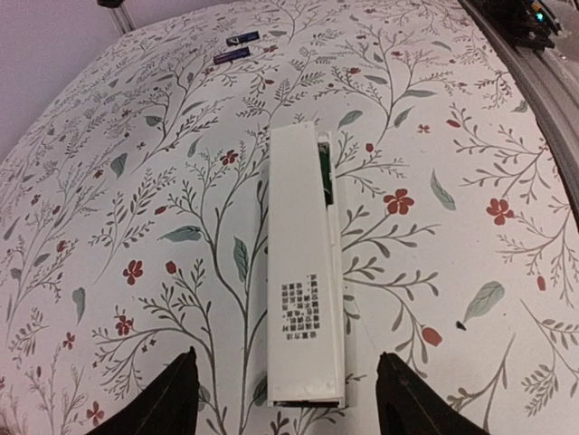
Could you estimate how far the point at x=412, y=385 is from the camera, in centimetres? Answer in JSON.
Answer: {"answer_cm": 6.9}
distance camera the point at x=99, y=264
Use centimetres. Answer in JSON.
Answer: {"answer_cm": 18.8}
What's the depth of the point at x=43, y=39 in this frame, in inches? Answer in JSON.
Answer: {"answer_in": 16.1}
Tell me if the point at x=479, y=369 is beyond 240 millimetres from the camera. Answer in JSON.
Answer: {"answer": false}
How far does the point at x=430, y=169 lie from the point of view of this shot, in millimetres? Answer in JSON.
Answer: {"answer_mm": 178}
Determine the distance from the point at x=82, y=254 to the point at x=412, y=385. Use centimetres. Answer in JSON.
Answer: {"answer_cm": 22.8}
